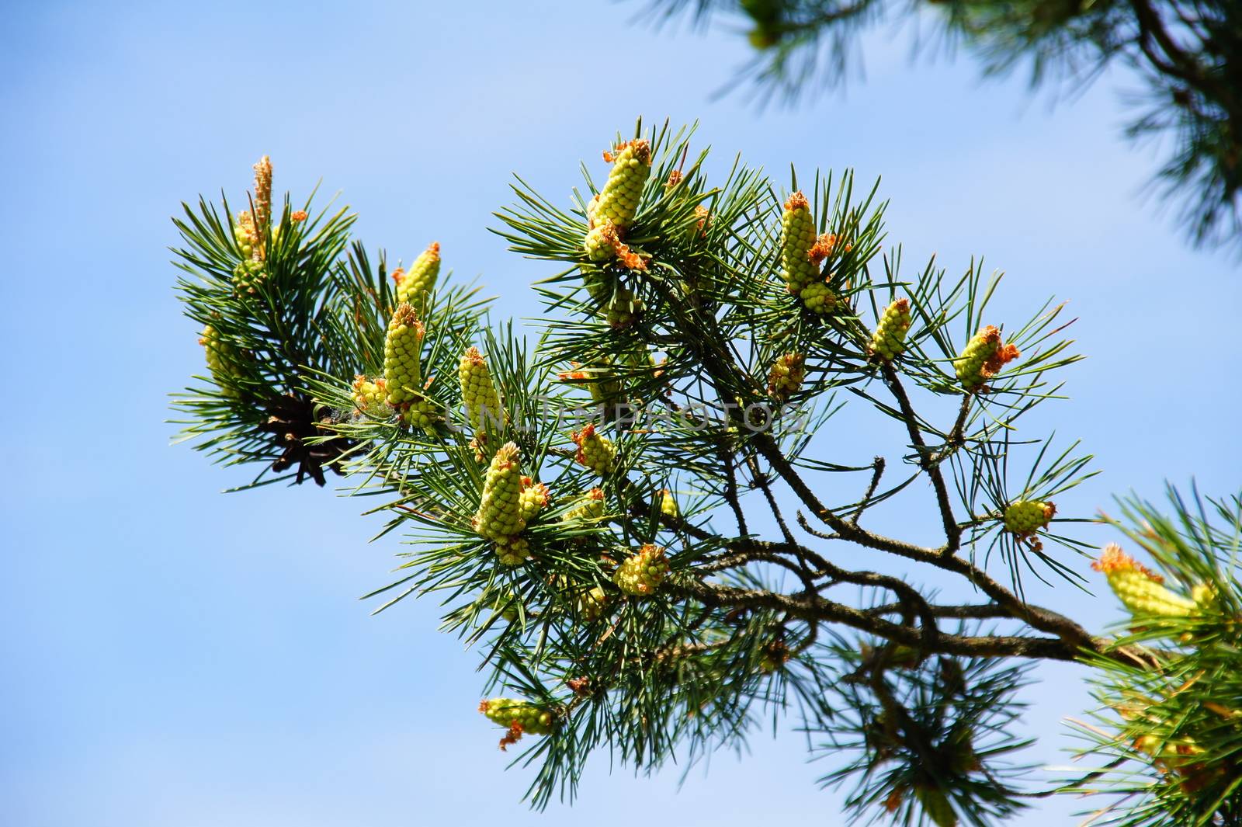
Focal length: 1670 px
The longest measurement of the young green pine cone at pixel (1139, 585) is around 1.3 inches.
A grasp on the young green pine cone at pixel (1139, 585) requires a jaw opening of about 0.5 inches.
